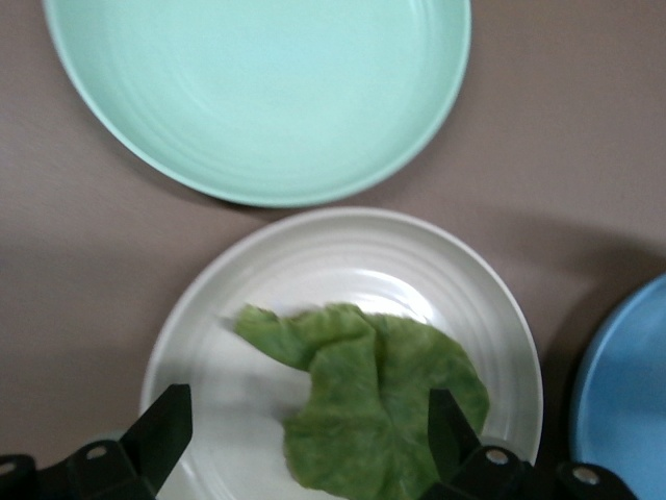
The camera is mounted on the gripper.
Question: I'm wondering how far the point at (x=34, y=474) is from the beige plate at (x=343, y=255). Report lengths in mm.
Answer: 145 millimetres

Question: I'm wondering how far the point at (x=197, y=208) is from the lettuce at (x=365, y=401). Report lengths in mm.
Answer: 127 millimetres

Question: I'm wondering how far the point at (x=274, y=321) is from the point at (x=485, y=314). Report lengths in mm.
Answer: 111 millimetres

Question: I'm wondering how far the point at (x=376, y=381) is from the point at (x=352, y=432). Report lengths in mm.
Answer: 29 millimetres

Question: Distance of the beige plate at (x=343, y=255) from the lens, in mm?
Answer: 209 millimetres

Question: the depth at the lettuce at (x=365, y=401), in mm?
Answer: 194 millimetres

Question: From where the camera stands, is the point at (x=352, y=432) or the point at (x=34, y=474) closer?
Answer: the point at (x=34, y=474)

